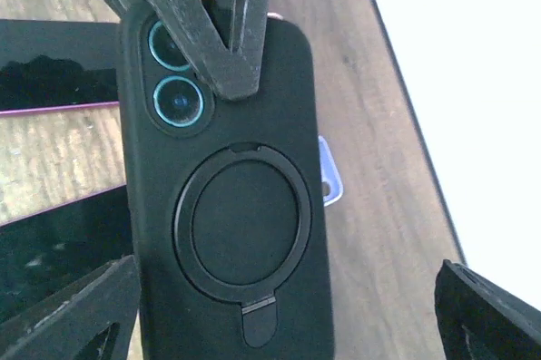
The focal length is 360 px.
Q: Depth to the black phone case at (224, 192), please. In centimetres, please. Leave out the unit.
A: 11.7
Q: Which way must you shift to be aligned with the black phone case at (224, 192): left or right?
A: left
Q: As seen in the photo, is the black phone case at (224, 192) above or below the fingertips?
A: above
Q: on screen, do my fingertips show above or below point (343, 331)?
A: above
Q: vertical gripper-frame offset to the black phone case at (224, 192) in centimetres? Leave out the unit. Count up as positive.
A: 1.1
